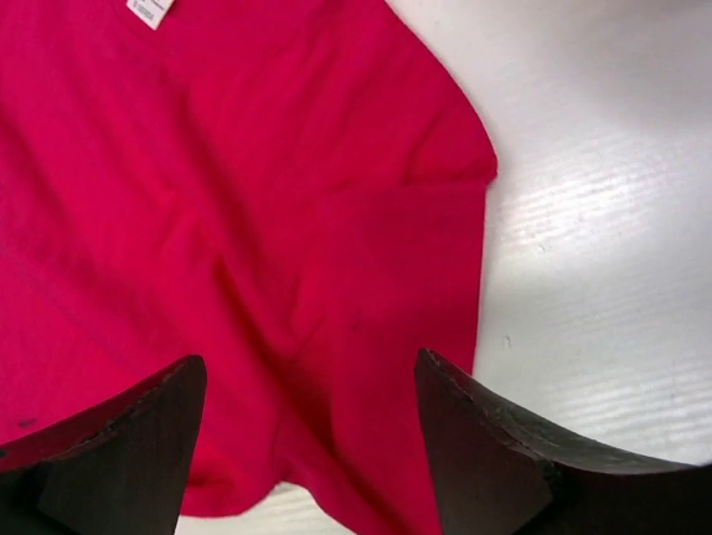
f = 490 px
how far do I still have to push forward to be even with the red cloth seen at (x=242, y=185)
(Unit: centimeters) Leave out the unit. 13.6
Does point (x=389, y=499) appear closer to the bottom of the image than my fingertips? yes
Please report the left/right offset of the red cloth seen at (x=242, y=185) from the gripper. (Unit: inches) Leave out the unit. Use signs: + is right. -1.5
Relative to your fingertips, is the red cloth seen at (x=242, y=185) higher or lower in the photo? higher
